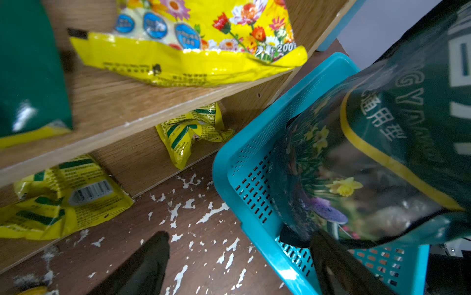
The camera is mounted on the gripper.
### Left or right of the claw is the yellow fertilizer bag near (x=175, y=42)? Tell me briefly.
Going by the photo, left.

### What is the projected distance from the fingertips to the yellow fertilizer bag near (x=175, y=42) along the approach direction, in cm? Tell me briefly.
The yellow fertilizer bag near (x=175, y=42) is 2.4 centimeters ahead.

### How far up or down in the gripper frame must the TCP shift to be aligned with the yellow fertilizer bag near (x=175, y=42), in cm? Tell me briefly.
A correction of 9.3 centimeters up.

